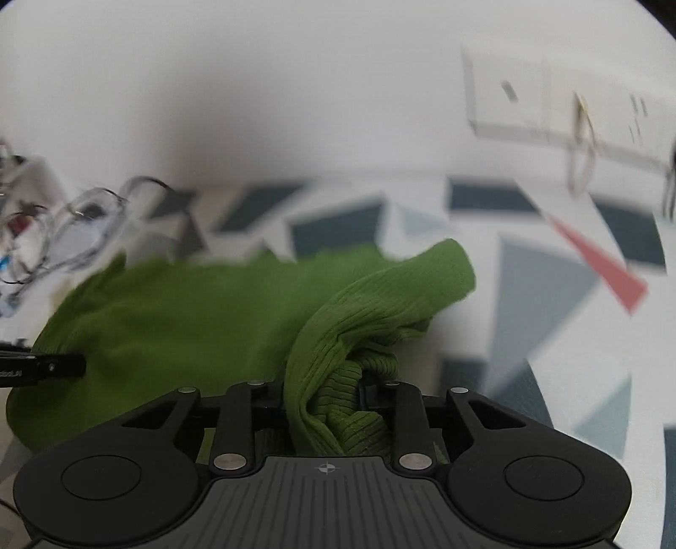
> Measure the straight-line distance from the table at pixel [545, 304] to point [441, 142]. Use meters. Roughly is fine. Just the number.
0.22
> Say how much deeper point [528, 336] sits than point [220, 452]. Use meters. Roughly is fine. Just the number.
0.13
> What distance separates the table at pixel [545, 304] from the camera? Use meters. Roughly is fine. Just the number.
0.21
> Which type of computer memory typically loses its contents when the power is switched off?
Random-access memory (RAM).
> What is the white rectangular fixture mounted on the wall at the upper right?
An electrical outlet or switch panel.
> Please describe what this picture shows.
A robotic gripper is holding part of a green ribbed cloth above a surface with a geometric pattern, with a pale wall and cables in the background.
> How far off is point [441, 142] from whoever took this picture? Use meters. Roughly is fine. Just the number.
0.32
